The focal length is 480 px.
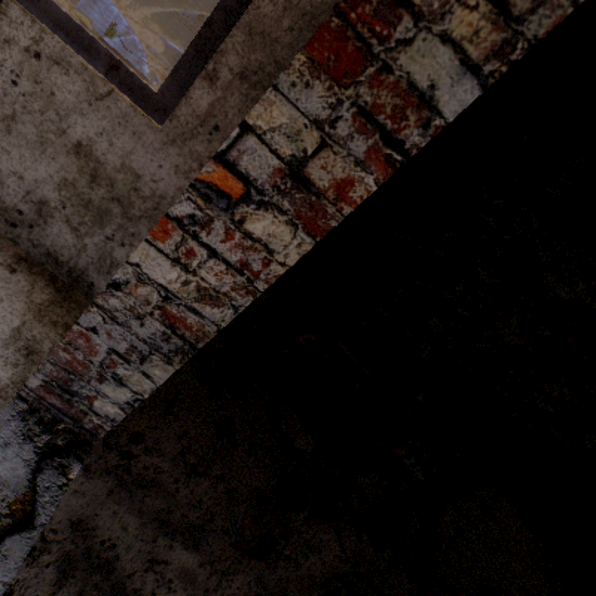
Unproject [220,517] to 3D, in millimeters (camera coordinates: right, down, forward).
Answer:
(-286, 791, 1790)

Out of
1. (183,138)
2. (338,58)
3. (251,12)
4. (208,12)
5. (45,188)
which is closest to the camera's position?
(338,58)

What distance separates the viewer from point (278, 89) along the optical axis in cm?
91

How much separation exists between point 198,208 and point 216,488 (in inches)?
47.4

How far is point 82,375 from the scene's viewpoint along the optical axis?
1429mm

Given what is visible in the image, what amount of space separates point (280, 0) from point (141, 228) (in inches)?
35.4

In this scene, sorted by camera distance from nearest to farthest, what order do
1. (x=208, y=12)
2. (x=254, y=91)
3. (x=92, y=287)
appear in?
(x=254, y=91)
(x=92, y=287)
(x=208, y=12)

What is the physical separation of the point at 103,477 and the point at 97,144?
3.61 ft

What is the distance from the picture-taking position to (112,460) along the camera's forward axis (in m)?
1.62

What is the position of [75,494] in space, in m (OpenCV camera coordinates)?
(-0.68, 0.59, 1.47)

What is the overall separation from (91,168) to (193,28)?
22.8m

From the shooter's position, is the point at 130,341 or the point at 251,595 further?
the point at 251,595

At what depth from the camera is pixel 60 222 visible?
1746 millimetres

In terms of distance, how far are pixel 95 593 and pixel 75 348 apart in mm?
679

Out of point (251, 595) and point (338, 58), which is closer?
point (338, 58)

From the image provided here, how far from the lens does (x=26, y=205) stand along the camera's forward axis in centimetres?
173

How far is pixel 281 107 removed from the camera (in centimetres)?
92

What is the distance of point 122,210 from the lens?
1.68 meters

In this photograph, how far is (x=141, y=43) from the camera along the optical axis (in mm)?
15656

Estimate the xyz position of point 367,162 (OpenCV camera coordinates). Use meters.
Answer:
(0.14, -0.28, 0.96)

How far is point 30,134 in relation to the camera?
156cm

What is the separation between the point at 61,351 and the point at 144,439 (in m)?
0.52

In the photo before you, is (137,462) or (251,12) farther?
(137,462)
